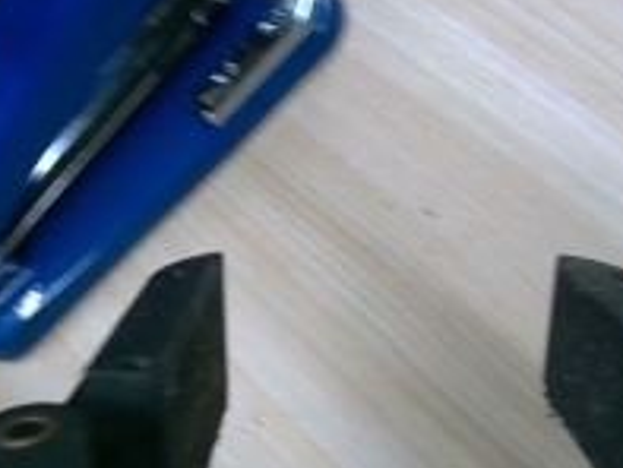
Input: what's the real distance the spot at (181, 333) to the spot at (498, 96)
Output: 11.9 centimetres
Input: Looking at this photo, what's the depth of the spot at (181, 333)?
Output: 8.0 centimetres
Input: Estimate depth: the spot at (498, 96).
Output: 17.1 centimetres
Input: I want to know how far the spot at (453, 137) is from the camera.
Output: 17.1 centimetres
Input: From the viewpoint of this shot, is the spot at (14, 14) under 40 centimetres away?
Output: Yes
